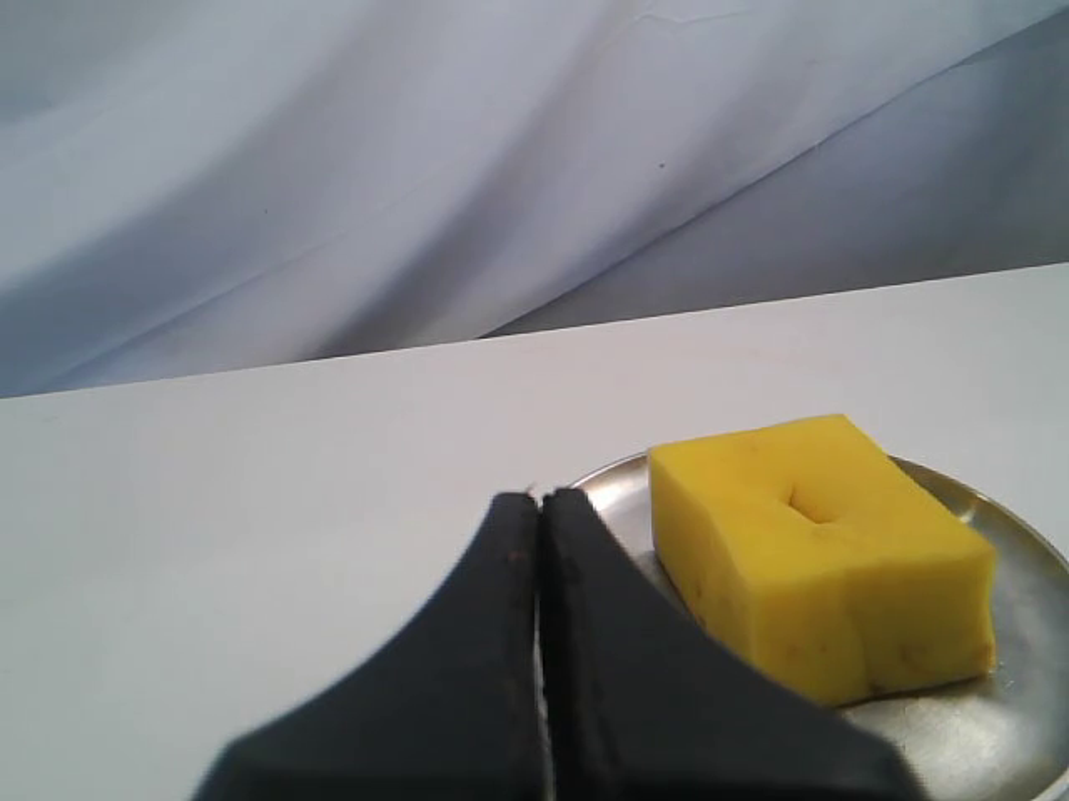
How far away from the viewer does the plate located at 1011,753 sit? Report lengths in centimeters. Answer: 22.2 cm.
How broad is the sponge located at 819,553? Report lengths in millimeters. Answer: 96 mm.
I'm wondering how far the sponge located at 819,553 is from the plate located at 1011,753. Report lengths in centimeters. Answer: 7.1 cm.
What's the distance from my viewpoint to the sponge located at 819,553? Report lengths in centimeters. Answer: 23.3 cm.
